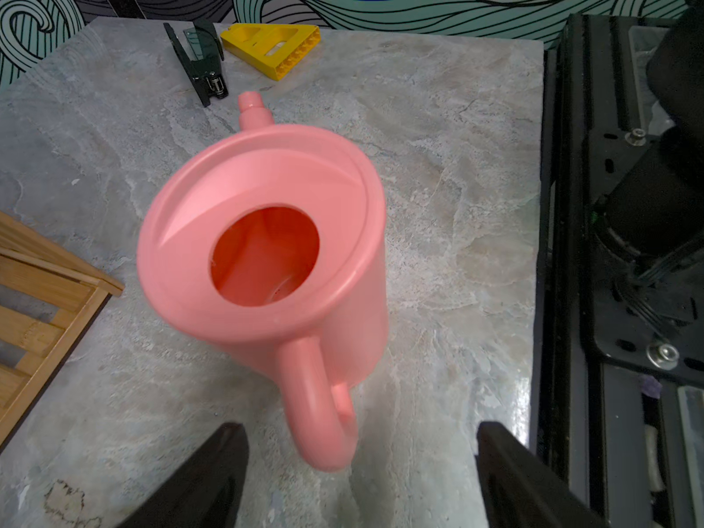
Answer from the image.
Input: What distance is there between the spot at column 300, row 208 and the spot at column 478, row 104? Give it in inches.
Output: Roughly 11.2 inches
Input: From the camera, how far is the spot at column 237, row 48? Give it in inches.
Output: Roughly 15.6 inches
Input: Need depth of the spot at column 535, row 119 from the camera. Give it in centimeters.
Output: Roughly 29.3 centimeters
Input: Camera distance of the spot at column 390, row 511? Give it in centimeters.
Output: Roughly 15.9 centimeters
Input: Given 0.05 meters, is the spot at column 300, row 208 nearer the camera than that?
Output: No
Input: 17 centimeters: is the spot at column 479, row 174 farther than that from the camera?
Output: Yes
